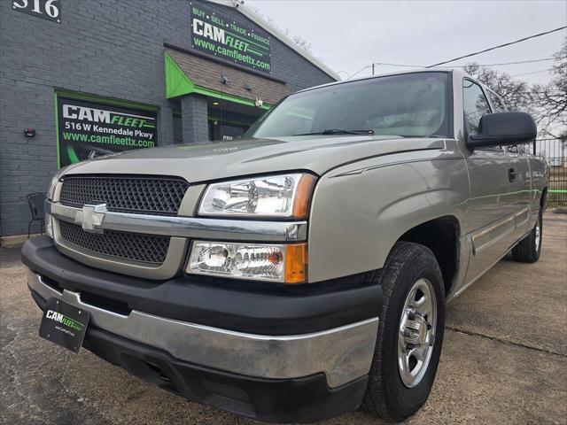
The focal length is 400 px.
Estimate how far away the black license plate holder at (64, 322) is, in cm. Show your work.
Edge pixels: (42, 314), (85, 334)
Actual size: about 21.0 cm
Size in the image = sqrt((85 - 42)^2 + (334 - 314)^2) = 47 px
Depth = focal length * actual size / size in the image = 400 * 21.0 / 47 = 178.7 cm
